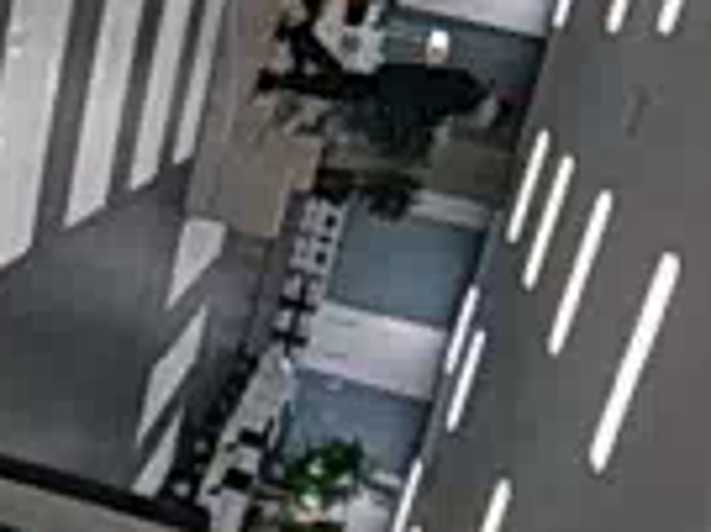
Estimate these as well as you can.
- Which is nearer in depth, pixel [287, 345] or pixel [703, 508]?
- pixel [703, 508]
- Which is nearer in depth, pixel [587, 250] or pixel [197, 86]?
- pixel [197, 86]
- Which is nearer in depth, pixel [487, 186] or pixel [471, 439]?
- pixel [471, 439]
